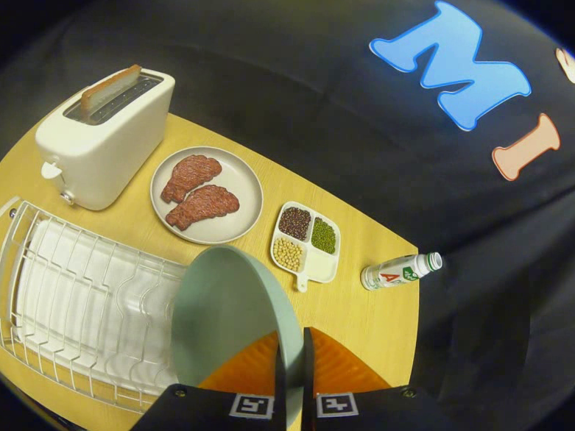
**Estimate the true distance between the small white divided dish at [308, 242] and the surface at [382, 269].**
171mm

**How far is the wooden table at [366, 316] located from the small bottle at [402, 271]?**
158mm

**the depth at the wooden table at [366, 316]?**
481mm

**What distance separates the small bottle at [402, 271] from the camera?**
423mm

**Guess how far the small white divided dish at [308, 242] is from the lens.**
476mm

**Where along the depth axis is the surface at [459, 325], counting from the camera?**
697mm

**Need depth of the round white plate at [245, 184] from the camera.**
465mm

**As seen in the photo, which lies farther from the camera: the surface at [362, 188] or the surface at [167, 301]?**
the surface at [362, 188]

